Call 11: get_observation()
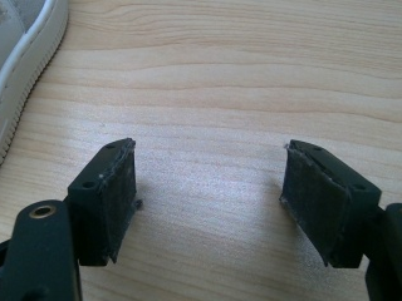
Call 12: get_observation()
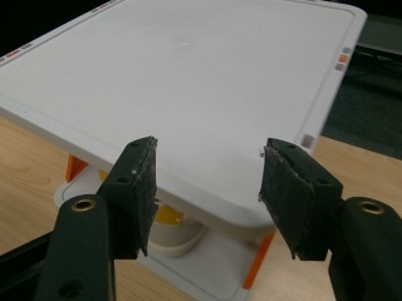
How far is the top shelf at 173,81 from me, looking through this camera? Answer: 21.1 cm.
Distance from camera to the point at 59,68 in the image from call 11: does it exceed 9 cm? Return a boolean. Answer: True
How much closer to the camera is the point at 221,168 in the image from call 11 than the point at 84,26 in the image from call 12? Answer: 15.7 cm.
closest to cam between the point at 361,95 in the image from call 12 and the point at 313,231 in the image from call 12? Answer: The point at 313,231 in the image from call 12.
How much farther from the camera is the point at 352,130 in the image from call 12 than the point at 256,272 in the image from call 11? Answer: 114.3 cm.
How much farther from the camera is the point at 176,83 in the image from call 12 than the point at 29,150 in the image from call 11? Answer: 9.6 cm.
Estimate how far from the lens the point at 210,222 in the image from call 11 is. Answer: 10.2 cm.
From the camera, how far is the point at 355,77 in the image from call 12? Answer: 152.3 cm.
